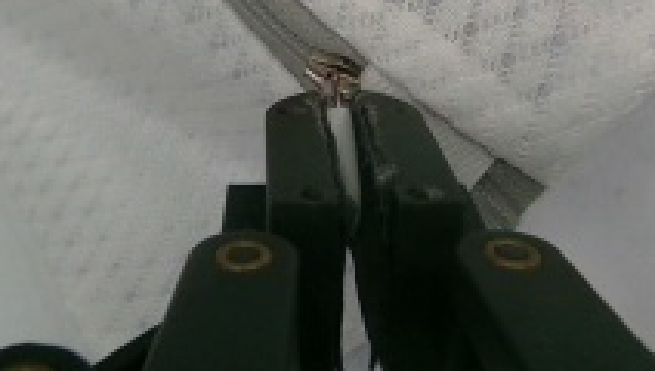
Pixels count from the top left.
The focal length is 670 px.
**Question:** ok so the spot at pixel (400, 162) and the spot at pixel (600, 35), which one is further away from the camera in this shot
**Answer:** The spot at pixel (600, 35).

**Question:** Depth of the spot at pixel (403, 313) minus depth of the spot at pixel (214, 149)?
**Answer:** About -4.6 centimetres.

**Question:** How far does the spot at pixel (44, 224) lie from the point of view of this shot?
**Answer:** About 14.2 centimetres.

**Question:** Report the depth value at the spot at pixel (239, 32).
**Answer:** About 13.2 centimetres.

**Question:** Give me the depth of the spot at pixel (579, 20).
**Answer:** About 11.3 centimetres.

